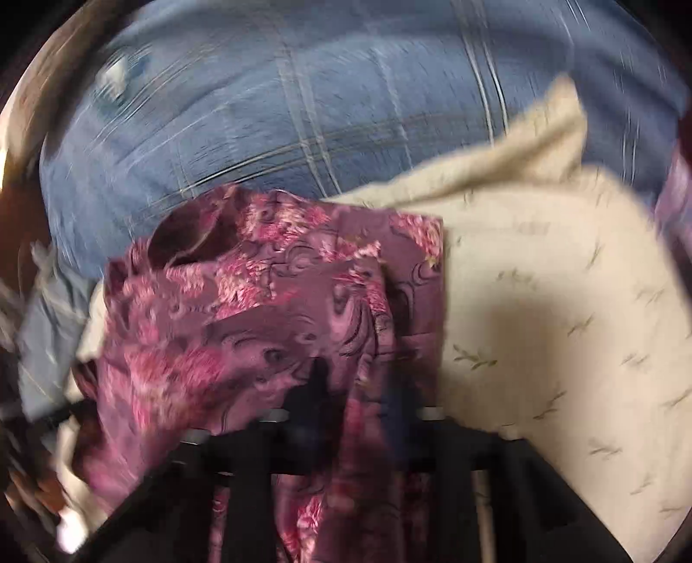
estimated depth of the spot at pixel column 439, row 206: 19.6 centimeters
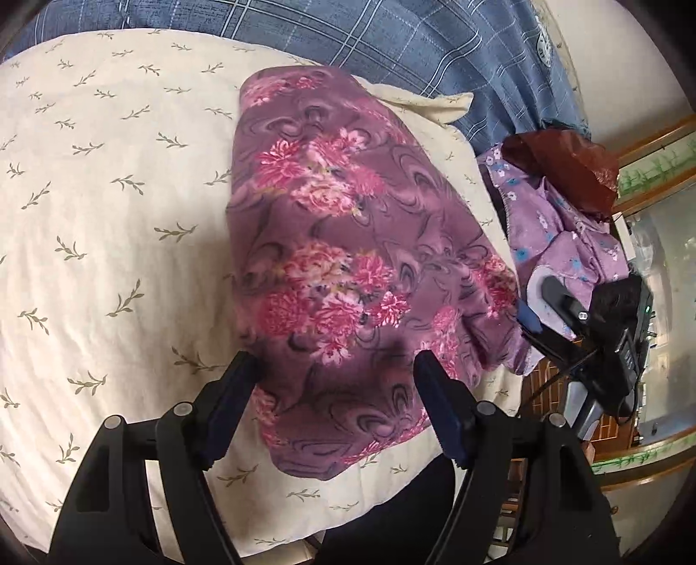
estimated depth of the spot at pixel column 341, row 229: 12.5 centimeters
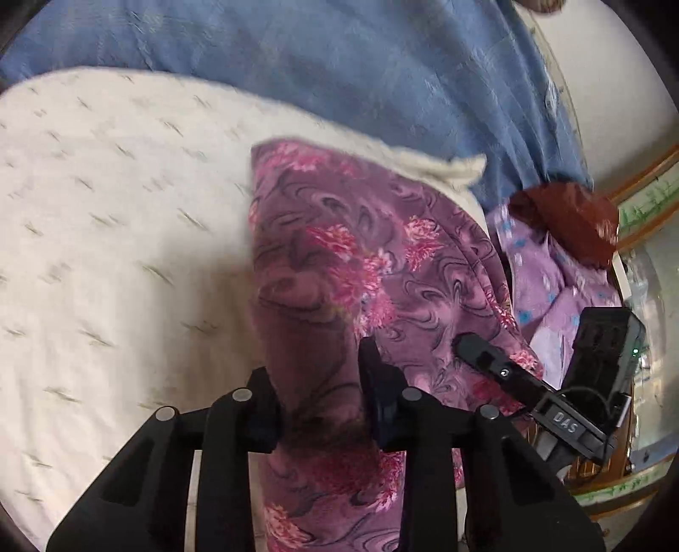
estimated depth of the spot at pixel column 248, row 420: 6.9 centimeters
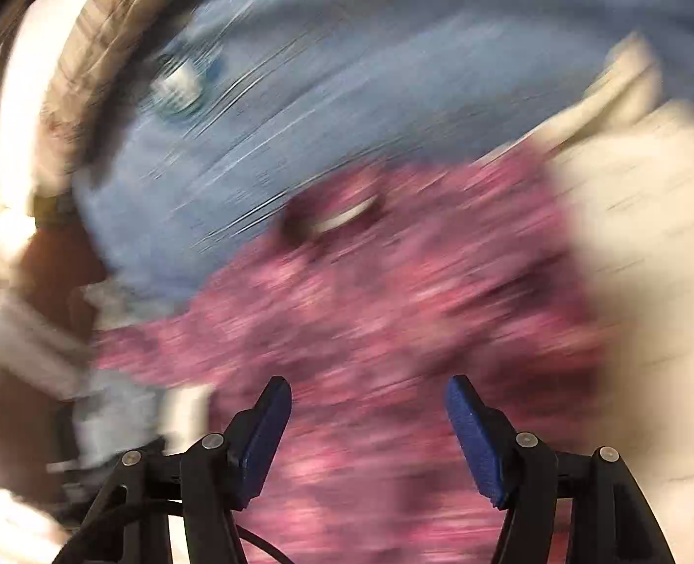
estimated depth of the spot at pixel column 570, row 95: 17.8 centimeters
